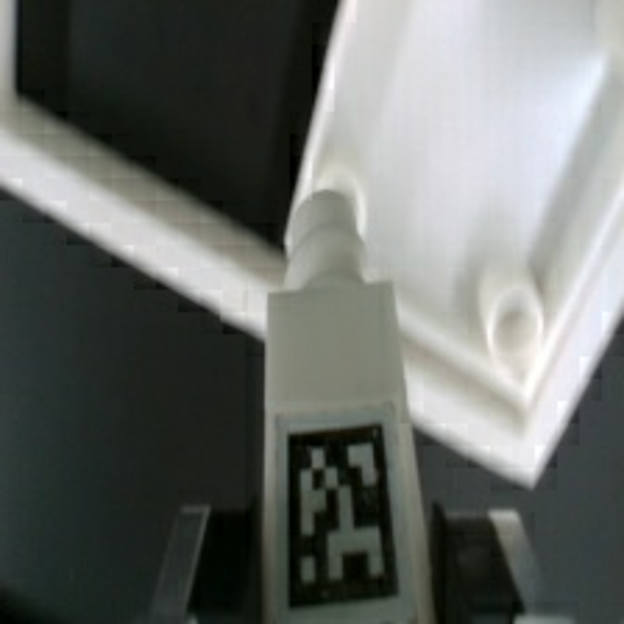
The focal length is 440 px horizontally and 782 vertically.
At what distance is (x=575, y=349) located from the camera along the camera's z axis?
263mm

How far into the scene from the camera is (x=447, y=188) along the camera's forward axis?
0.27 m

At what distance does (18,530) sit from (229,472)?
0.21 metres

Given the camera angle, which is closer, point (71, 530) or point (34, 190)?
point (34, 190)

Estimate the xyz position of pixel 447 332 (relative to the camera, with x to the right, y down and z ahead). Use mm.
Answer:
(81, 9, 274)

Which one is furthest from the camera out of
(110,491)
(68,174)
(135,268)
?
(110,491)

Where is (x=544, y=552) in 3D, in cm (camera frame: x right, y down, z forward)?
(18.1, 11.0, 35.2)

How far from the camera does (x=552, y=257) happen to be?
27.5cm

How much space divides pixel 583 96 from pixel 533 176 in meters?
0.04

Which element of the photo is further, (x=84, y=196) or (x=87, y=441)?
(x=87, y=441)

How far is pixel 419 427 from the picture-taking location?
32.7cm

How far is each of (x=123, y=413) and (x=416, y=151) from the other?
9.89 inches

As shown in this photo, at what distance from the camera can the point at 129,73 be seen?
0.890 feet

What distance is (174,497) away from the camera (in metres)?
0.37

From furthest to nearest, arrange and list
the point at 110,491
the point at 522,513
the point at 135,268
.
the point at 110,491 → the point at 522,513 → the point at 135,268

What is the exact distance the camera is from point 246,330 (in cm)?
31.6

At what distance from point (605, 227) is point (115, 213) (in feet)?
0.93

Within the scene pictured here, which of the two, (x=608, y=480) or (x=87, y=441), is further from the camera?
(x=87, y=441)

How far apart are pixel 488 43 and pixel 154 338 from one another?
0.25 meters

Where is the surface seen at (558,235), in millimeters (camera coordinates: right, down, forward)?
(148, -25, 271)

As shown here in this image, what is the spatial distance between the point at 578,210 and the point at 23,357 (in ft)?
1.30

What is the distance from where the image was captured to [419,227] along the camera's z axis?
0.28 m

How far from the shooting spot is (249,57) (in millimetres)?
261
